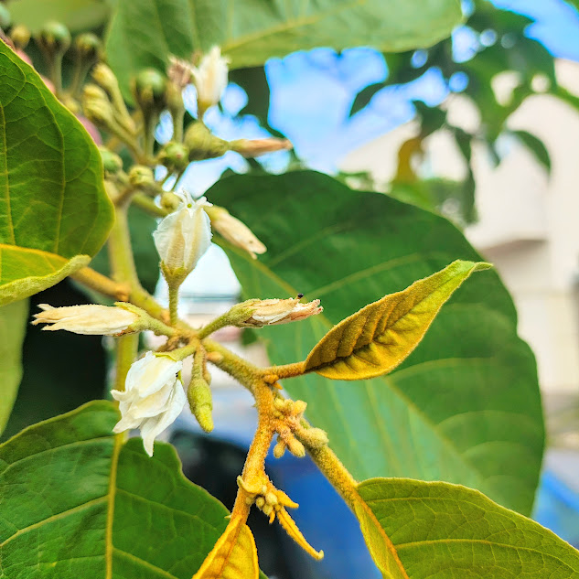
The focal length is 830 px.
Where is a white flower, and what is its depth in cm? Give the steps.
Location: (86, 318)
Opposite edges: (34, 316), (136, 320)
Apparent span = √((136 − 34)² + (320 − 316)²) = 102 px
Physical span ≈ 2.0 cm
Distance = focal length × physical span ÷ apparent span = 830 × 2.0 ÷ 102 = 16.3 cm
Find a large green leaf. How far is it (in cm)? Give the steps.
Location: (446, 369)
Opposite edges: (260, 177), (531, 501)
Apparent span = √((531 − 260)² + (501 − 177)²) = 422 px
Physical span ≈ 12.2 cm
Distance = focal length × physical span ÷ apparent span = 830 × 12.2 ÷ 422 = 24.0 cm
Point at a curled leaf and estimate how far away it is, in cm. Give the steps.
Location: (386, 327)
Opposite edges: (318, 373), (481, 262)
Apparent span = √((481 − 318)² + (373 − 262)²) = 197 px
Physical span ≈ 3.7 cm
Distance = focal length × physical span ÷ apparent span = 830 × 3.7 ÷ 197 = 15.6 cm
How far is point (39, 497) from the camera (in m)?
0.186
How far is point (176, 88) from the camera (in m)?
0.237
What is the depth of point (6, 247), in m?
0.173
